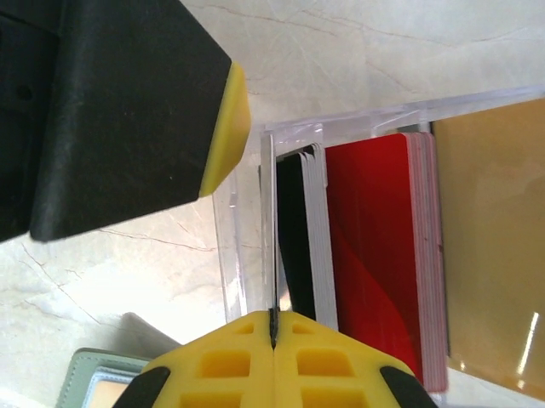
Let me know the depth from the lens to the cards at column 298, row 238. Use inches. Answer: 4.6 in
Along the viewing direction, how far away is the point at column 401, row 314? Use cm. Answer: 11.1 cm
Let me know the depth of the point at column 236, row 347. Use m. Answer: 0.071 m
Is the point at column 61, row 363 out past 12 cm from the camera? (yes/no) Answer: yes
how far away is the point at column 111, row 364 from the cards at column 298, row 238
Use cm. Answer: 11.3 cm
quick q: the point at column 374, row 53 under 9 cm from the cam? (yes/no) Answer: no
